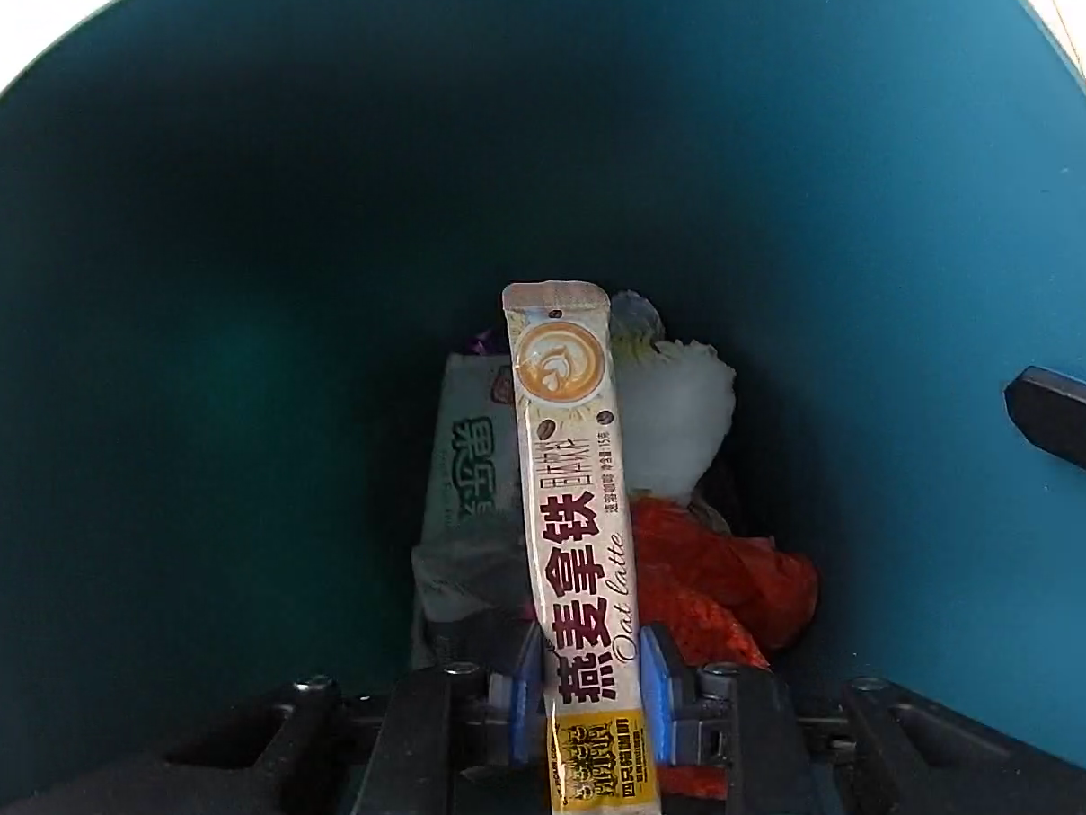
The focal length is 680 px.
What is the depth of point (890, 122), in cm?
15.4
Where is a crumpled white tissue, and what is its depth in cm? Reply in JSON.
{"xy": [674, 417], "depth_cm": 30.7}
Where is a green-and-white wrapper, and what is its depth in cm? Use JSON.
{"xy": [472, 471], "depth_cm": 32.2}
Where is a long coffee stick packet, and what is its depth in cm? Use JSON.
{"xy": [575, 507], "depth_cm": 15.1}
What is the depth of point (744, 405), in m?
0.324
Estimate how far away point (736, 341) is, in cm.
30.6
